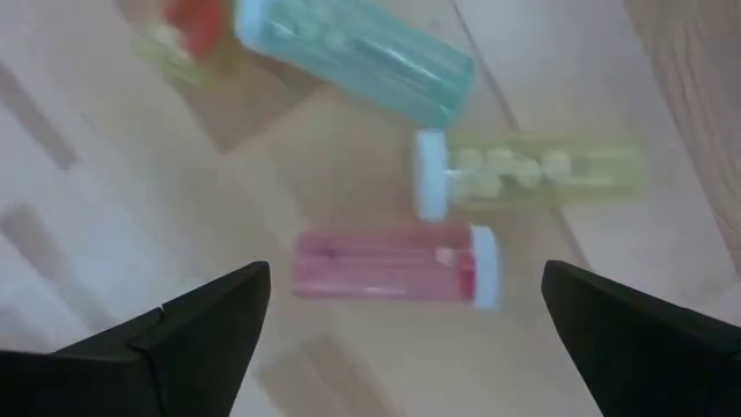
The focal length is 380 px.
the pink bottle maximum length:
0.07 metres
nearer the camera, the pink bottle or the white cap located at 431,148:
the white cap
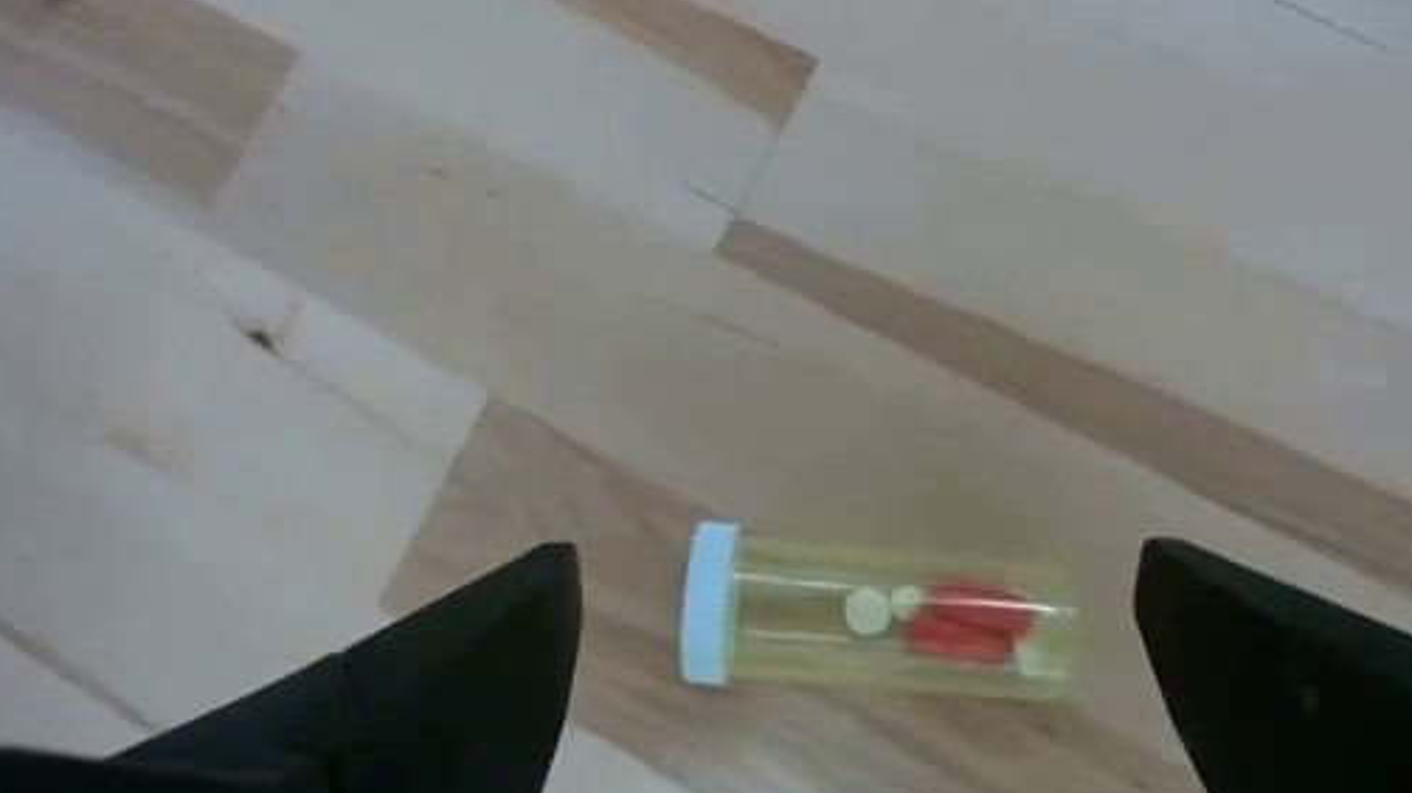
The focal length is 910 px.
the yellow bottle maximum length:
0.07 metres
